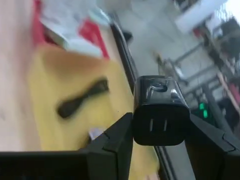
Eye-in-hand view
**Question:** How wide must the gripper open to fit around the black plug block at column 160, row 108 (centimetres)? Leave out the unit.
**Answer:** 3.1

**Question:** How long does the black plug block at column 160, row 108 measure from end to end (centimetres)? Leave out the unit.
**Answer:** 4.8

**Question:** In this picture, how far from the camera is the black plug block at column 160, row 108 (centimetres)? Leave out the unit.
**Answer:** 9.0

